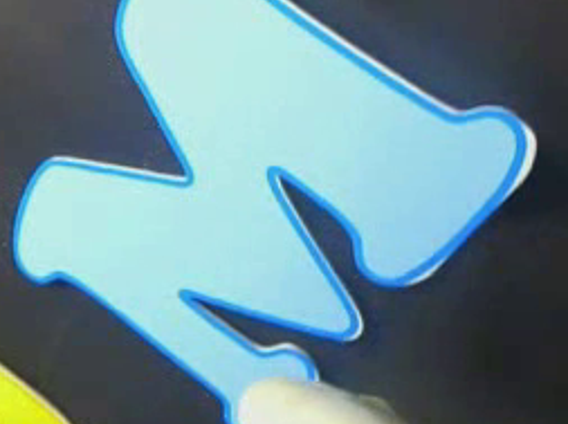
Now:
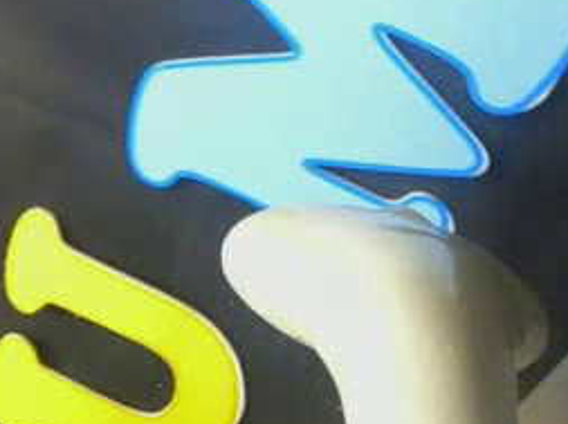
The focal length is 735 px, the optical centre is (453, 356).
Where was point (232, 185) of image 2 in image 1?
[107, 297]
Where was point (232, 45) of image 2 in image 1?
[129, 156]
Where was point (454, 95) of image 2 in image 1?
[338, 255]
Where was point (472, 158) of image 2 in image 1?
[347, 322]
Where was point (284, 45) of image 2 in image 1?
[177, 168]
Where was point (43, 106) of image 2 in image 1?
out of view
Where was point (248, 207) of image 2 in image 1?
[115, 321]
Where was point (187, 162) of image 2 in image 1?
[66, 265]
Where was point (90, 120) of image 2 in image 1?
out of view
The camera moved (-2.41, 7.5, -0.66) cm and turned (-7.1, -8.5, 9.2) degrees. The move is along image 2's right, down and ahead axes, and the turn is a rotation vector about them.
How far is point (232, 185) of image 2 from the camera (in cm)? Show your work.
Same point in image 1: (107, 297)
Lens distortion: too large to triangulate
Estimated depth ≈ 55.9 cm
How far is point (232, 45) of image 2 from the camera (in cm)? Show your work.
Same point in image 1: (129, 156)
Lens distortion: too large to triangulate
Estimated depth ≈ 48.8 cm
